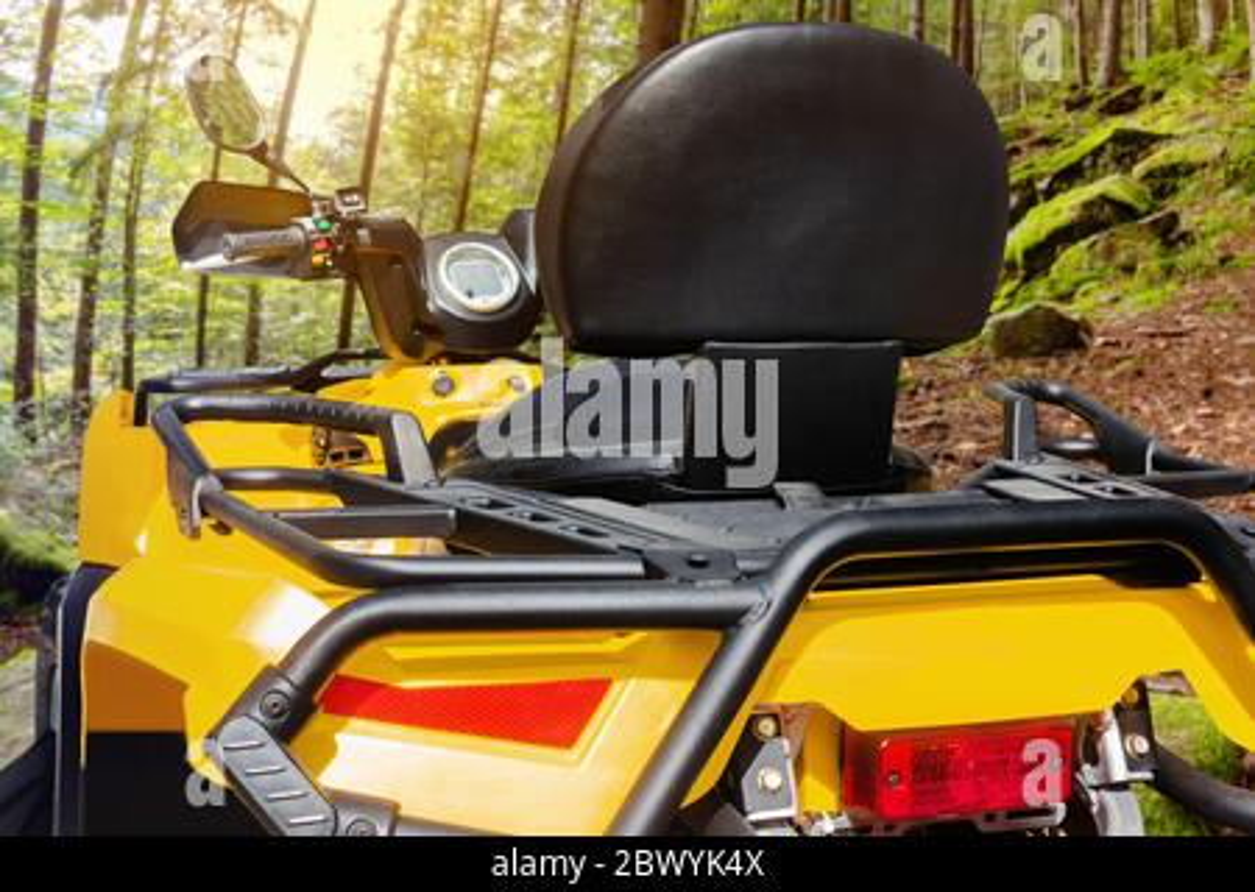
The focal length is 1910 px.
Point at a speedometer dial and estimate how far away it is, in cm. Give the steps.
Pixel: (478, 277)
Edge pixels: (442, 260), (517, 294)
Size in pixels = √((517 - 442)² + (294 - 260)²) = 82 px
Actual size ≈ 10.1 cm
Distance = focal length × actual size / size in pixels = 1910 × 10.1 / 82 = 235.3 cm
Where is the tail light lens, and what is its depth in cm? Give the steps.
Pixel: (478, 706)
Edge pixels: (322, 701), (595, 712)
Size in pixels = √((595 - 322)² + (712 - 701)²) = 273 px
Actual size ≈ 19.9 cm
Distance = focal length × actual size / size in pixels = 1910 × 19.9 / 273 = 139.2 cm
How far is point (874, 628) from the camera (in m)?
1.412
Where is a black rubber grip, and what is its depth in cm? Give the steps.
Pixel: (266, 243)
Edge pixels: (224, 246), (305, 238)
Size in pixels = √((305 - 224)² + (246 - 238)²) = 81 px
Actual size ≈ 9.4 cm
Distance = focal length × actual size / size in pixels = 1910 × 9.4 / 81 = 221.7 cm
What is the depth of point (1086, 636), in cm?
144.9
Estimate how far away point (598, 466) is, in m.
1.702
